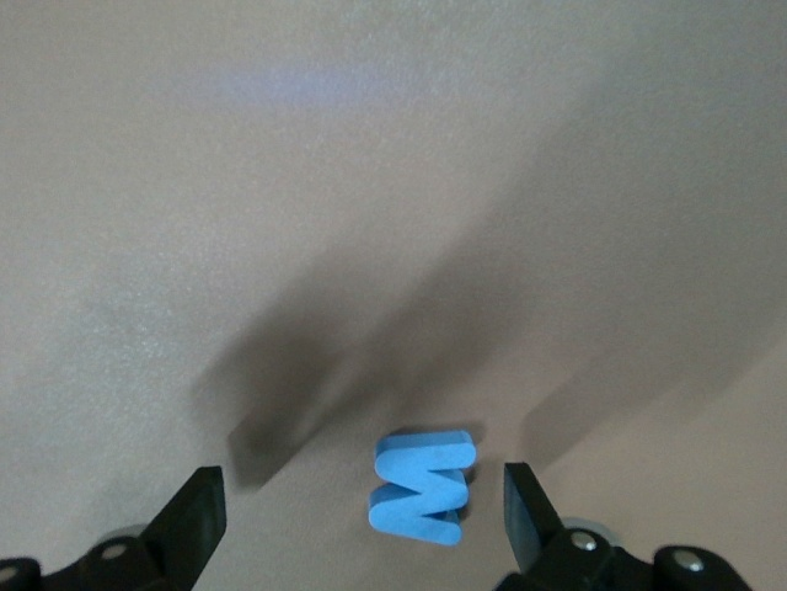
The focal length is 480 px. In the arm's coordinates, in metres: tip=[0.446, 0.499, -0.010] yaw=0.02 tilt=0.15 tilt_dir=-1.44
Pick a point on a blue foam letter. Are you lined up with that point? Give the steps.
Blue foam letter: pixel (422, 464)
Spot straight below the gripper: (364, 470)
Offset right in the picture ≈ 0.018 m
Offset up in the picture ≈ 0.011 m
Picture right, in the arm's axes = (cos(yaw), sin(yaw)) = (cos(0.02), sin(0.02)) = (1.000, 0.020)
Picture up, in the arm's axes = (-sin(yaw), cos(yaw)) = (-0.020, 1.000)
Move = offset right * picture right + offset up * picture up = 0.018 * (1.000, 0.020) + 0.011 * (-0.020, 1.000) = (0.018, 0.011) m
Target = tip + move = (0.446, 0.499) + (0.018, 0.011) = (0.464, 0.510) m
Distance to move = sqrt(0.018^2 + 0.011^2) = 0.021 m
Lined up (within 0.02 m)? 0.021 >= 0.02, so no
